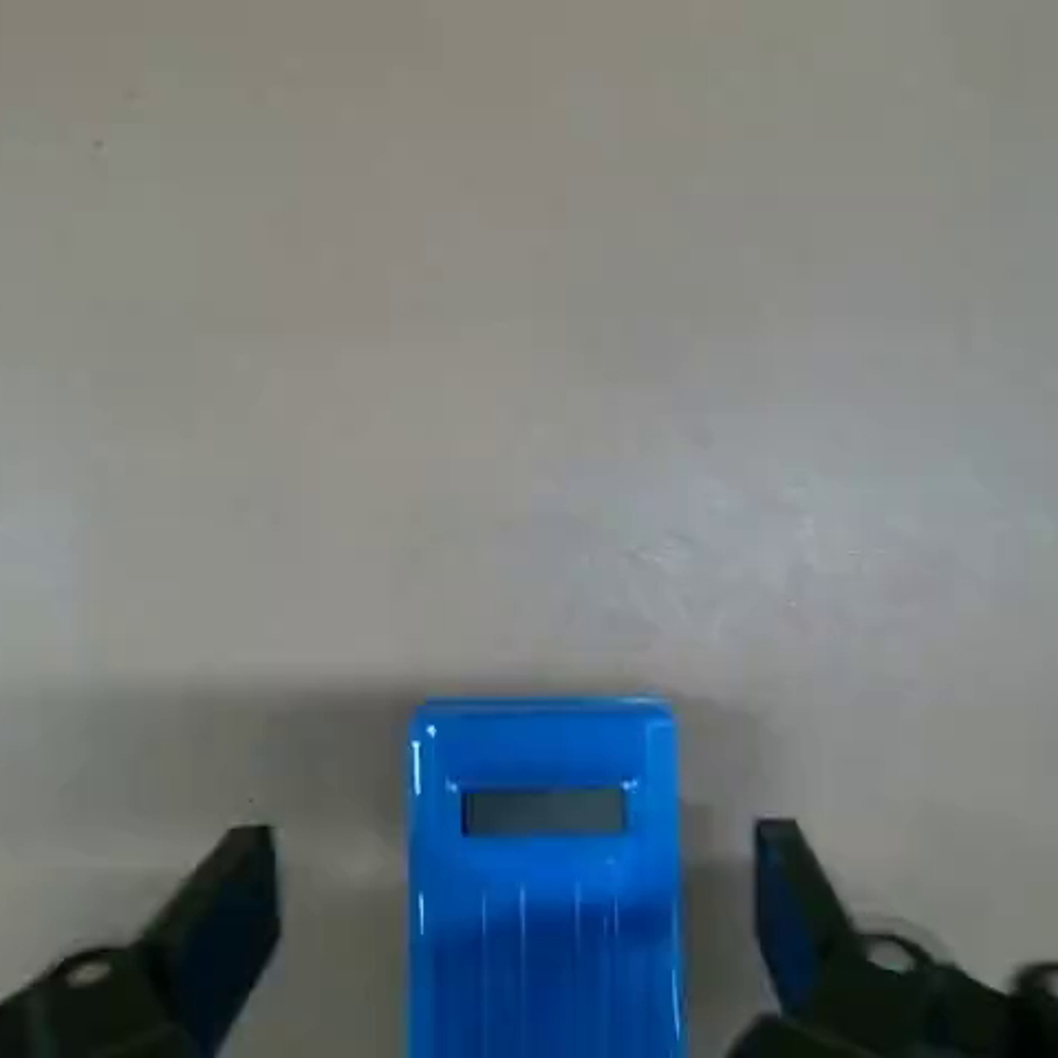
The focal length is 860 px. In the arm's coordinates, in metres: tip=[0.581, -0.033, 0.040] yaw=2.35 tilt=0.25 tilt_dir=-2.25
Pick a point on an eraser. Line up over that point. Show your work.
Eraser: pixel (547, 882)
Going straight down, the gripper lands at: (522, 831)
Error right in the picture ≈ 0.004 m
Error up in the picture ≈ -0.008 m
Picture right, in the arm's axes = (cos(yaw), sin(yaw)) = (cos(2.35), sin(2.35)) = (-0.703, 0.711)
Picture up, in the arm's axes = (-sin(yaw), cos(yaw)) = (-0.711, -0.703)
Move = error right × picture right + error up × picture up = 0.004 × (-0.703, 0.711) + (-0.008) × (-0.711, -0.703) = (0.003, 0.008) m
Goal = tip + move = (0.581, -0.033) + (0.003, 0.008) = (0.584, -0.025) m
Length of the move = √(0.003² + 0.008²) = 0.009 m
Lined up already (within 0.02 m)? 0.009 < 0.02, so yes
